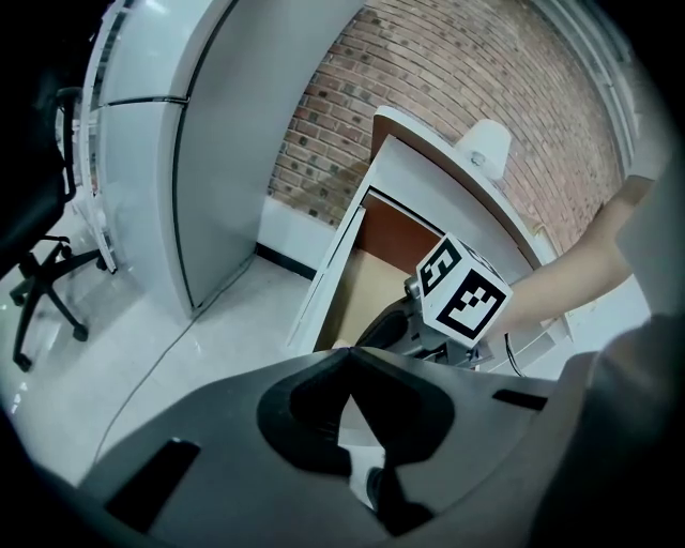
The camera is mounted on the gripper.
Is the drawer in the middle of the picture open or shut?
The drawer is open.
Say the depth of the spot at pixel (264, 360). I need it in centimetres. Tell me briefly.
54.2cm or so.
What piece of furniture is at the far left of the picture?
A black wheeled office chair
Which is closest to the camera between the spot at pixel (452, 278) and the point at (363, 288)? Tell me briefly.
The spot at pixel (452, 278).
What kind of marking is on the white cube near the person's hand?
It has black-and-white square marker patterns on its faces.
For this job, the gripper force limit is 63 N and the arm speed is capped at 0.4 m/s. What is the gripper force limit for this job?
The gripper force limit is 63 N.
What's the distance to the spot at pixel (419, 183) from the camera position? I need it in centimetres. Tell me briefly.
Depth: 21.6cm.
